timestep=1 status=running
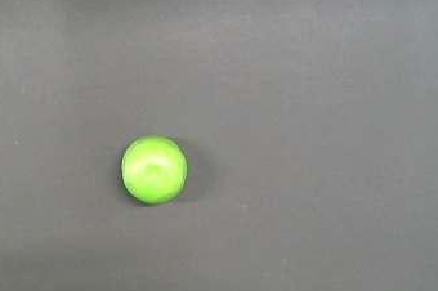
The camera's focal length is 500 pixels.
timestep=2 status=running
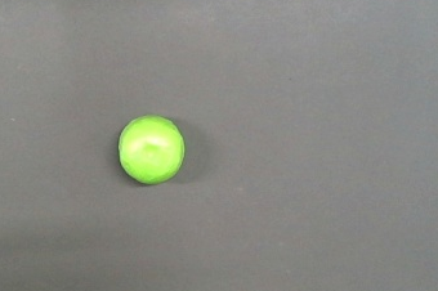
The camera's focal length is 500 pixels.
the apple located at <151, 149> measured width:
0.07 m.
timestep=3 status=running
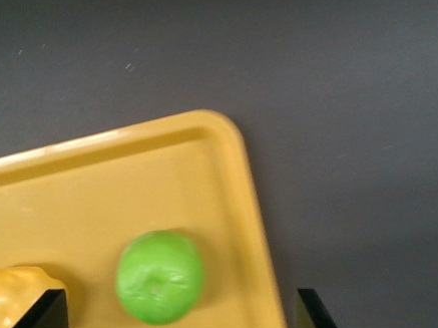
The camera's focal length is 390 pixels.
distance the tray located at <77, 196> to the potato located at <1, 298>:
0.10 m.
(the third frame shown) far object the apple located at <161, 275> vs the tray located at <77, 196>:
The tray.
